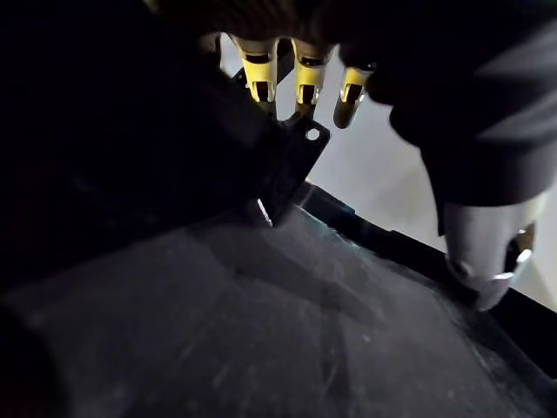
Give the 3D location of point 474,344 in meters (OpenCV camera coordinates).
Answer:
(0.069, 0.043, 0.099)

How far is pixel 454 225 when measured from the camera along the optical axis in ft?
0.279

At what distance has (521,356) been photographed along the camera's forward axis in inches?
3.76

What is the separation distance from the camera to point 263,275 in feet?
0.265

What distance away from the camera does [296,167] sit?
0.083 metres

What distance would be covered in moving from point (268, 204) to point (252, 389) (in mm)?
59

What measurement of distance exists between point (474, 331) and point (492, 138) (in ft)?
0.256

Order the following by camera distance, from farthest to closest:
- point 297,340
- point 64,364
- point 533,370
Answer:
point 533,370
point 297,340
point 64,364

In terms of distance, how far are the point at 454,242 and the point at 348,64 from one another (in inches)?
2.74

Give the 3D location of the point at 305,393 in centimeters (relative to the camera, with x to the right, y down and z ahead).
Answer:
(0.4, 3.4, 5.6)

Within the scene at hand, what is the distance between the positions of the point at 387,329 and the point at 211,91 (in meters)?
0.081

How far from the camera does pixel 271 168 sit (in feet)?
0.269

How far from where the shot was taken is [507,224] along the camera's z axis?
0.078 meters

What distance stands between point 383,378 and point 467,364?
1.69 inches

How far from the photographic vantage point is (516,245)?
88mm

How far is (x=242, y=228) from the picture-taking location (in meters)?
0.082

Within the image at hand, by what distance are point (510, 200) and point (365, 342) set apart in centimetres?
5.5

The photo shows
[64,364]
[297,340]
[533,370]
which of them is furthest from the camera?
[533,370]

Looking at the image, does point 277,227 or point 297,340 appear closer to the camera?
point 297,340

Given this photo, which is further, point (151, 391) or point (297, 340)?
point (297, 340)

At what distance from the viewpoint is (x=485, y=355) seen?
0.096 metres

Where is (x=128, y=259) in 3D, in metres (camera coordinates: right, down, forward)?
(-0.023, 0.005, 0.040)
